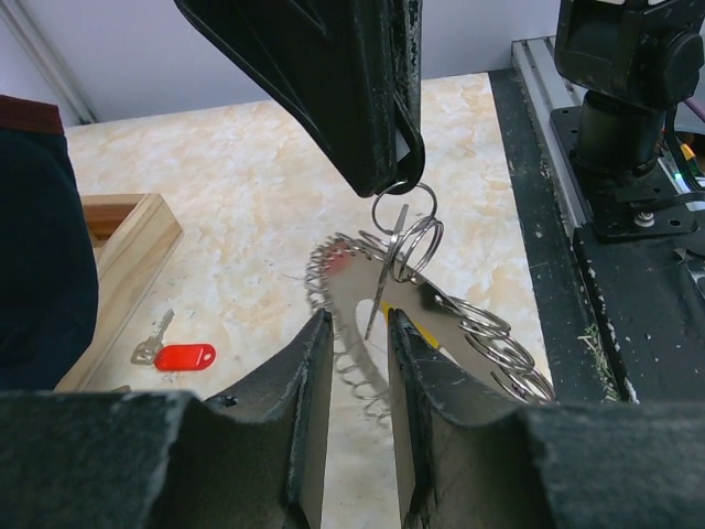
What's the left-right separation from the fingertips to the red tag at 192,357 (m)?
left: 0.13m
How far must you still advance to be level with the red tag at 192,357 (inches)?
~3in
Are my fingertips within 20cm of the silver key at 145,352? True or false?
false
